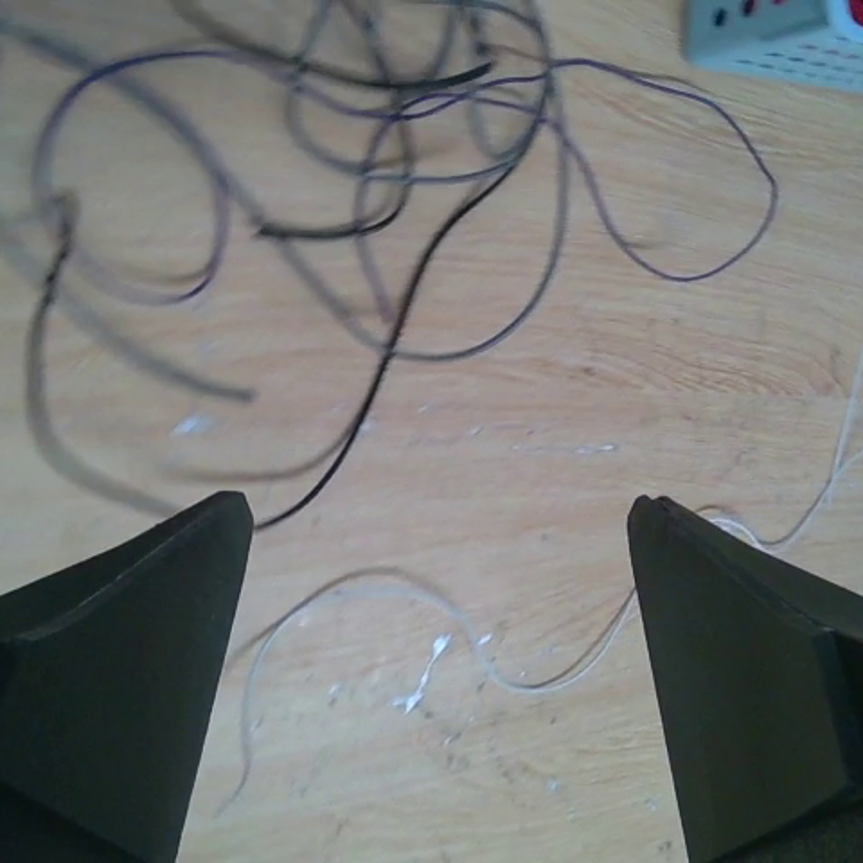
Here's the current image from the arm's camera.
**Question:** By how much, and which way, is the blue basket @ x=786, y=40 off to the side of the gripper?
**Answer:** 14.8 centimeters to the right, roughly.

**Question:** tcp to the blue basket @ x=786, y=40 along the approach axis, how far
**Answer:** Looks like 21.4 centimeters.

